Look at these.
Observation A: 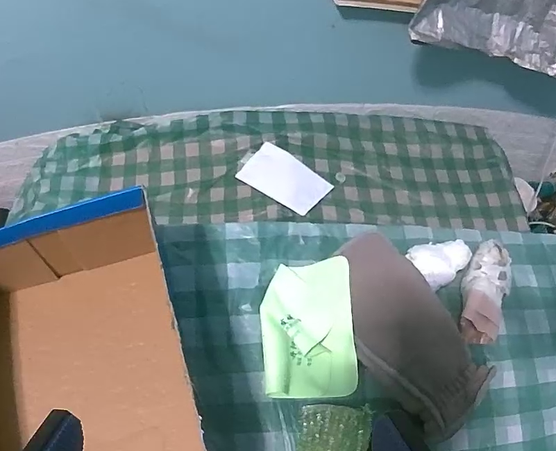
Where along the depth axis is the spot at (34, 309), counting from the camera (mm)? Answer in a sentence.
Its depth is about 407 mm.

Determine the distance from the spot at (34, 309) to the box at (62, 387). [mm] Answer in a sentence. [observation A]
It's about 99 mm.

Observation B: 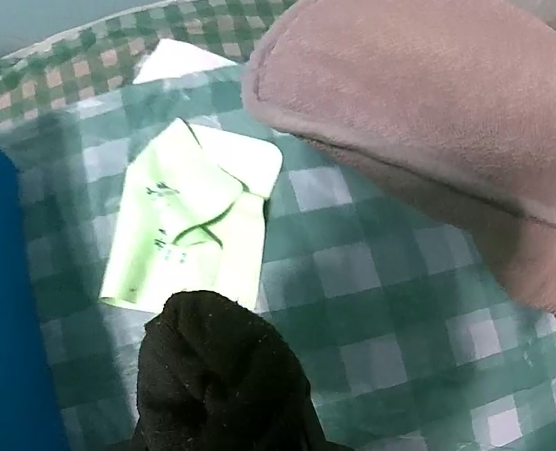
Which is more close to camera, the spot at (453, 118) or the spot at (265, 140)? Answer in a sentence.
The closer one is the spot at (453, 118).

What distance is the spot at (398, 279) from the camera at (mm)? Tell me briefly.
About 259 mm from the camera.

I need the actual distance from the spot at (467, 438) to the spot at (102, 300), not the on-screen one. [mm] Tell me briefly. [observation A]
Around 408 mm, point to point.

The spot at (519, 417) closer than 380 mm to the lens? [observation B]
Yes.

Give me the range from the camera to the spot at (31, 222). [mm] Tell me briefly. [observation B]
About 261 mm from the camera.

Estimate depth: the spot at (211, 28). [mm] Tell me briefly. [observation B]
Close to 770 mm.

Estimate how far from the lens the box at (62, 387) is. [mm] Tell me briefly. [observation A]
Somewhere near 363 mm.

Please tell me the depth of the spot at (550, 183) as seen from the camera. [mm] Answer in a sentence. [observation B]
It's roughly 110 mm from the lens.

